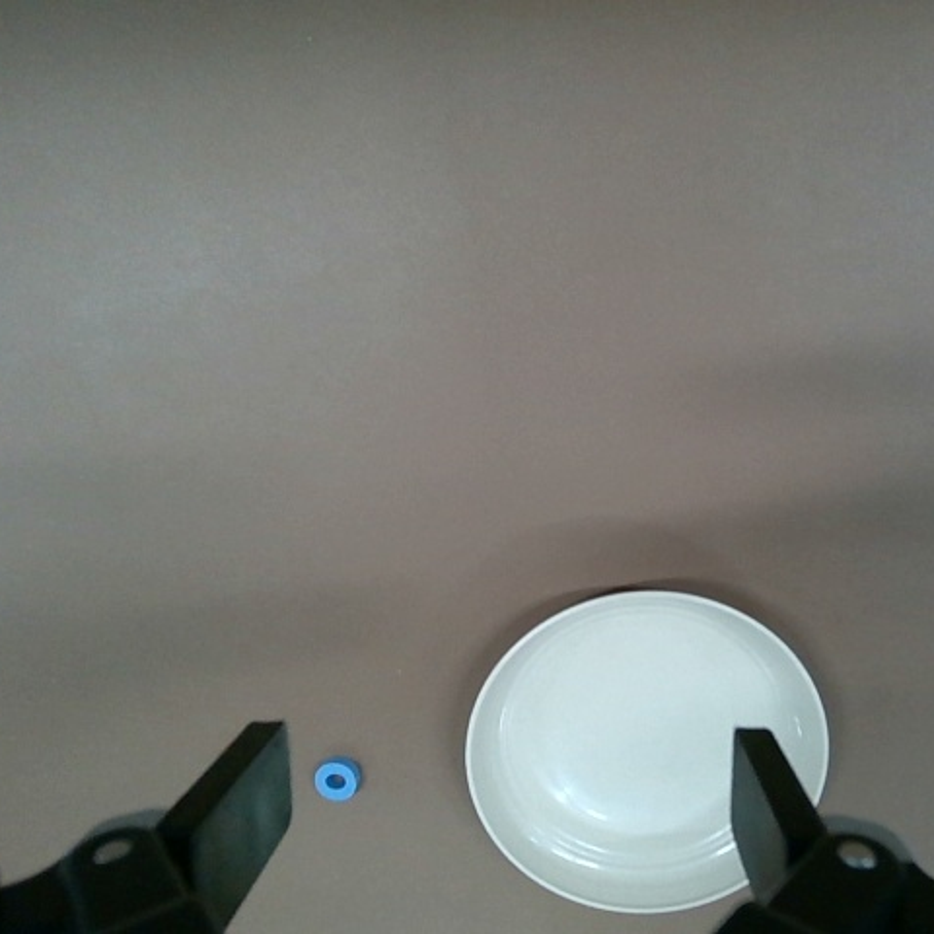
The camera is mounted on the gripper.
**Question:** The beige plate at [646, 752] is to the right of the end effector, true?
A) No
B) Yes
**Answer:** B) Yes

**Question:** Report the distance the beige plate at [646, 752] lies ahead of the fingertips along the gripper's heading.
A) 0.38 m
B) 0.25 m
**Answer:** B) 0.25 m

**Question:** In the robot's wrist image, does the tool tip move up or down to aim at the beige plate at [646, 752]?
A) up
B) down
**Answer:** B) down

